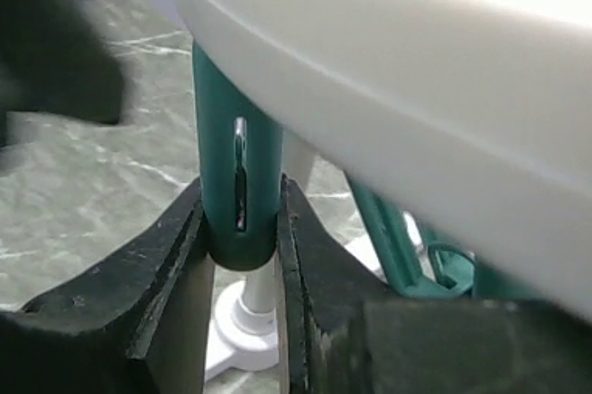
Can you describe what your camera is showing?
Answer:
Your dark gripper fingers are on either side of a rounded teal piece with a slot in it, with a curved white object at the upper right, more teal parts and a white stand-like piece behind, and a grey-green marbled surface below.
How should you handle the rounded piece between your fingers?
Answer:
Grip it evenly on both sides with moderate force, and avoid bumping the objects next to it.
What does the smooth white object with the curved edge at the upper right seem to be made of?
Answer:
It looks like it is made of smooth plastic.
